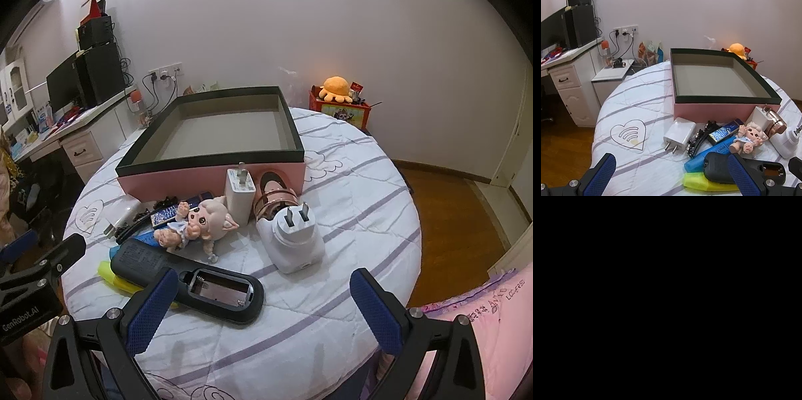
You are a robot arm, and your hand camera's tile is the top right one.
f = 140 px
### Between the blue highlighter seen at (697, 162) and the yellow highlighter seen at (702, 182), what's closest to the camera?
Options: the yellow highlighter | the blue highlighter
the yellow highlighter

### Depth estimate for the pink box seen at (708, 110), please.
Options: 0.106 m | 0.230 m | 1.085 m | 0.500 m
0.230 m

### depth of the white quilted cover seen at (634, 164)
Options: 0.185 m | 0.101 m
0.185 m

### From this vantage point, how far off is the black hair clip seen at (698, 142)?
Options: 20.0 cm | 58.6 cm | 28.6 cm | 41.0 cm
20.0 cm

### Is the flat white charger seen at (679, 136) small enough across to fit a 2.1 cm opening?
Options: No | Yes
No

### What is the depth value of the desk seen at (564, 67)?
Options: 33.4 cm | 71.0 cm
71.0 cm

